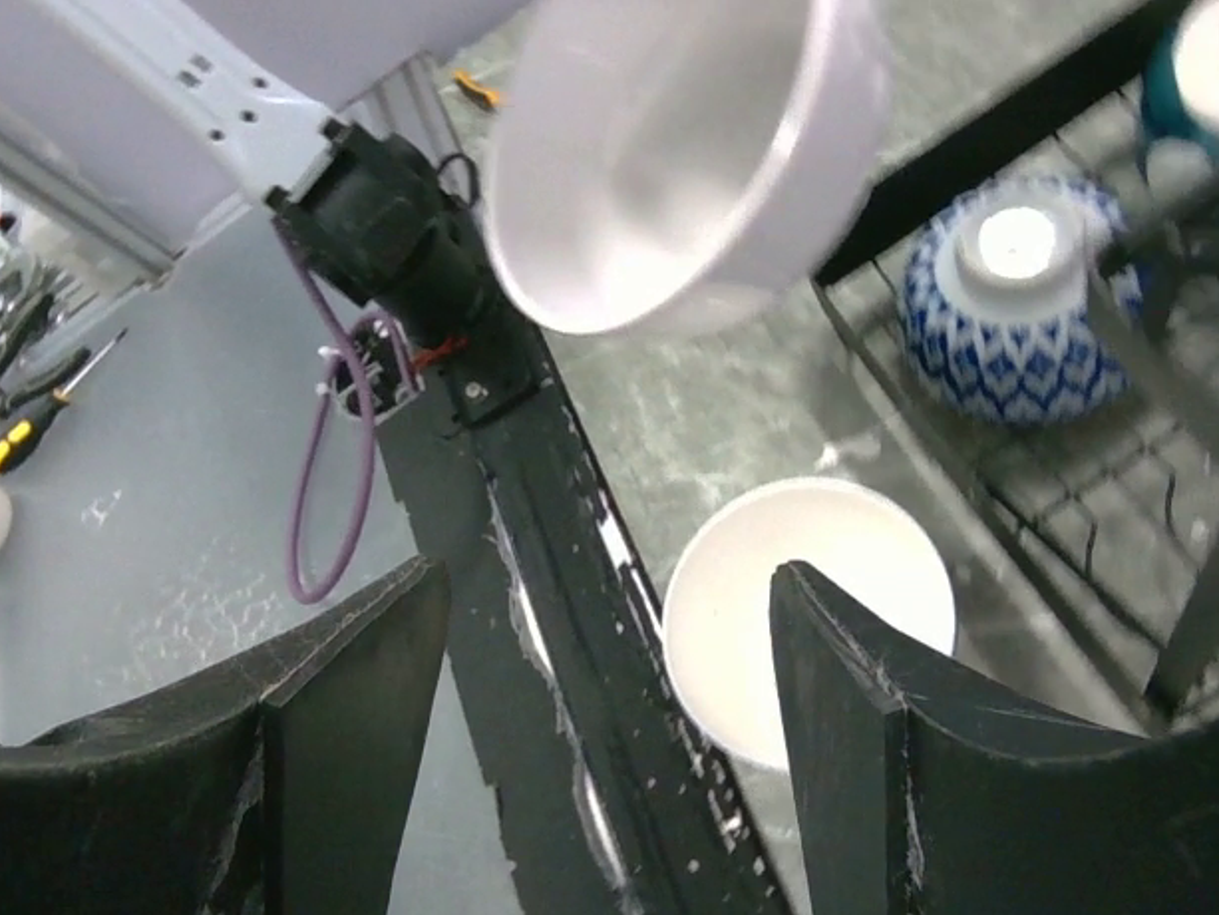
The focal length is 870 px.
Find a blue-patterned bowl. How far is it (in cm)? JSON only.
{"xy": [1009, 359], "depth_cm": 35.5}
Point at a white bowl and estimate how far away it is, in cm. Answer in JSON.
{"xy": [687, 130], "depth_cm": 23.5}
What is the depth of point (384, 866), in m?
0.114
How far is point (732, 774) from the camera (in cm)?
39.3
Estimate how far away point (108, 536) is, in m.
0.648
